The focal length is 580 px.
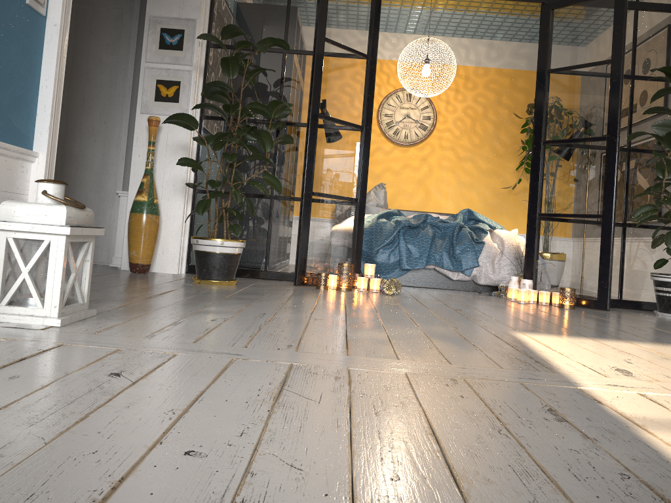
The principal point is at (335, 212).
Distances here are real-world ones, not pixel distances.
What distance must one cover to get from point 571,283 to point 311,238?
1.90m

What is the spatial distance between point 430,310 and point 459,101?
4497mm

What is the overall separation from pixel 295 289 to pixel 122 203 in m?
1.71

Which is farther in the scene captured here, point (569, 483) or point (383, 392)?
point (383, 392)

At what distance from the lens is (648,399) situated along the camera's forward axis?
1.51 m

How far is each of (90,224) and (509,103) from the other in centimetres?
607

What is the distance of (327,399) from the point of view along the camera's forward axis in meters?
1.27

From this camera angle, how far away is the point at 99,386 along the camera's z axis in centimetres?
123

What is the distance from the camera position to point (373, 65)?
4.49 meters

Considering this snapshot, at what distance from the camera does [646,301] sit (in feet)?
14.5

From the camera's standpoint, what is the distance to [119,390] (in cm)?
122

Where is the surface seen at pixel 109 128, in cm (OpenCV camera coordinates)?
(-185, -68, 475)

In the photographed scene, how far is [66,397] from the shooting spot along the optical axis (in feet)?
3.73

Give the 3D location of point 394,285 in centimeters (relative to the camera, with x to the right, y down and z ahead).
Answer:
(40, 50, 398)

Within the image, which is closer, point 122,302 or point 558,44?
point 122,302

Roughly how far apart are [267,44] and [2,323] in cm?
269

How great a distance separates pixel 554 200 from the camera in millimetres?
4331

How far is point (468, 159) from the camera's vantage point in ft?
23.4

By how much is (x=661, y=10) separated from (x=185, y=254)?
13.6 feet

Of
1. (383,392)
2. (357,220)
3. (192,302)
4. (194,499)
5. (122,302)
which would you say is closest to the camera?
(194,499)

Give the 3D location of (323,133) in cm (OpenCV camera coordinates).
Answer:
(-9, -56, 414)

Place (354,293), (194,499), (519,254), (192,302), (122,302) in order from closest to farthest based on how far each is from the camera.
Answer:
(194,499) → (122,302) → (192,302) → (354,293) → (519,254)
